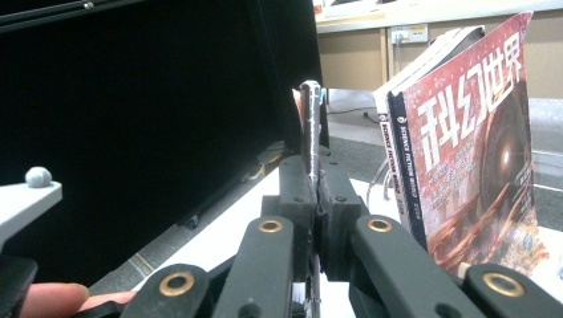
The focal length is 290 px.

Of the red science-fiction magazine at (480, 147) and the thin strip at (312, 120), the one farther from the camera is the red science-fiction magazine.
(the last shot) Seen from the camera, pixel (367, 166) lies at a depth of 1628 mm.
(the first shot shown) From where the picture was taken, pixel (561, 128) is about 1536 mm away.
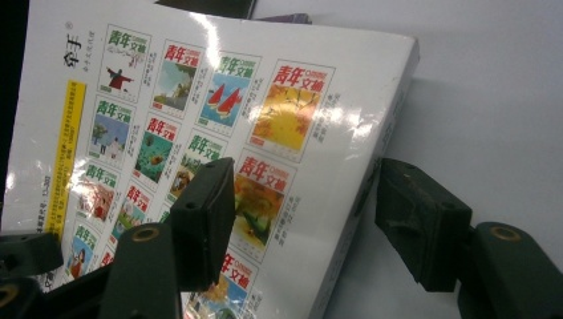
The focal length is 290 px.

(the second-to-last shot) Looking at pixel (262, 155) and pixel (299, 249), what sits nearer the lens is pixel (299, 249).
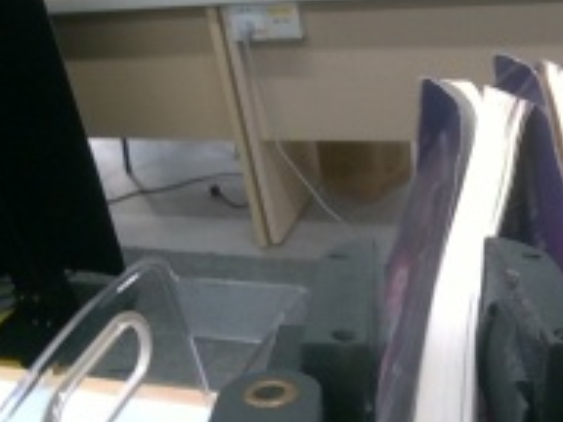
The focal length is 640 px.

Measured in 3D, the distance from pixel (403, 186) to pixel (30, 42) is 1159 mm.
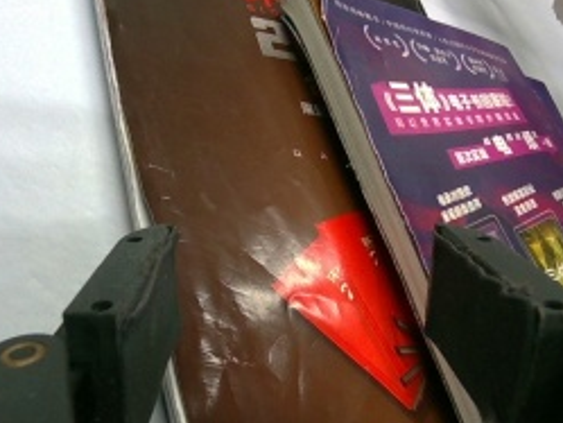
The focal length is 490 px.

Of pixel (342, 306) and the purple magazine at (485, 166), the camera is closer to pixel (342, 306).
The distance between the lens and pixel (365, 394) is 153 mm.
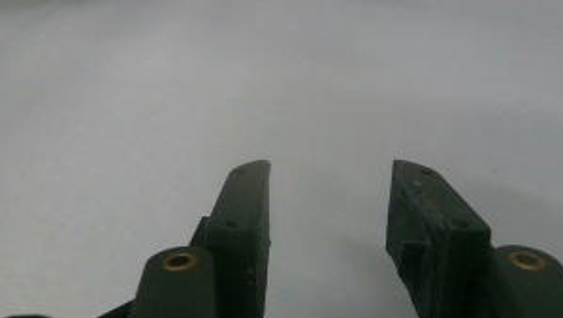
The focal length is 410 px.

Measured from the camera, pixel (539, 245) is 117 mm away.
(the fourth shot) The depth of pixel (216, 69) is 189 mm.
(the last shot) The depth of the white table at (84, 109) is 216 mm.
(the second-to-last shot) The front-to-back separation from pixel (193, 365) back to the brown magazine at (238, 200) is 35 mm.
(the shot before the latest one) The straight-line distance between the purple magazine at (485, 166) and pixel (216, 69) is 129 mm.
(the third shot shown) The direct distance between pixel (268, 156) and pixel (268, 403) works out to 1702 mm.
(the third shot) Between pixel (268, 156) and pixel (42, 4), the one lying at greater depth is pixel (268, 156).
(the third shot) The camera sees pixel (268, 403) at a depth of 67 mm.
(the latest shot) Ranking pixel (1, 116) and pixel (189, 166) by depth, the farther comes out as pixel (1, 116).
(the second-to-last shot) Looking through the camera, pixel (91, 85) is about 160 mm away.
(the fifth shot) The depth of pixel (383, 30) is 186 mm.
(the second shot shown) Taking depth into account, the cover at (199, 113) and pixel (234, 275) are 75 mm apart.
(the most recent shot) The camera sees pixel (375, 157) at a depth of 150 mm.
